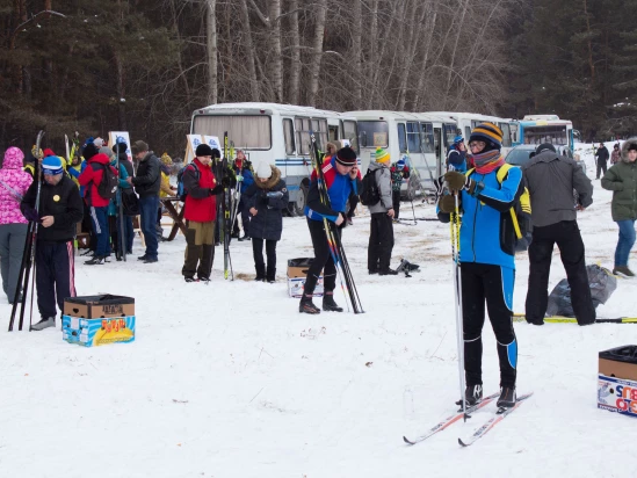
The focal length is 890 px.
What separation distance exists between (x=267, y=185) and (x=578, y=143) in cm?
5373

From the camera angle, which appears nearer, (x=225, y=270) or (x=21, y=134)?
(x=225, y=270)

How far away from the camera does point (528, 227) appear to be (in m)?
6.22

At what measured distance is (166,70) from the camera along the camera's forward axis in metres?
33.9

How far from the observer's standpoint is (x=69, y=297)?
329 inches

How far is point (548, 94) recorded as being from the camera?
219 feet

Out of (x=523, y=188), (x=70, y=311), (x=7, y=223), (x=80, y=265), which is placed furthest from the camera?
(x=80, y=265)

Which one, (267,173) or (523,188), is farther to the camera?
(267,173)

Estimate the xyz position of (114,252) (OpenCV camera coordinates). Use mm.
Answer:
(-3546, 232, 15443)

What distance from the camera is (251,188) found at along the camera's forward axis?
12023 mm

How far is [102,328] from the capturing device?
785cm

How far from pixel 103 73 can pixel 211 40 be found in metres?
8.54

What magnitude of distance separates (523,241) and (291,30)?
27361 millimetres

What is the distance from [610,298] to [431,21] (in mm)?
36414

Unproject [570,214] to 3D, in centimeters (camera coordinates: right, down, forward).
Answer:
(238, -24, 845)

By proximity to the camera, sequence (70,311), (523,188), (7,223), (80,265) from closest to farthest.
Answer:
(523,188)
(70,311)
(7,223)
(80,265)

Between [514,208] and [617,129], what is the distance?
5856cm

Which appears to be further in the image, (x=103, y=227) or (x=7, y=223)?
(x=103, y=227)

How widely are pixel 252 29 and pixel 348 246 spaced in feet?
70.7

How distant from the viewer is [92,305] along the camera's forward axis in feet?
25.4

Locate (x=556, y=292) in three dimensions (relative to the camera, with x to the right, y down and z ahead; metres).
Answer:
(2.43, 0.55, 9.13)

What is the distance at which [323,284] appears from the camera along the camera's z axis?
9.99 metres

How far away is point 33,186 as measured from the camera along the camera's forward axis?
28.3 ft
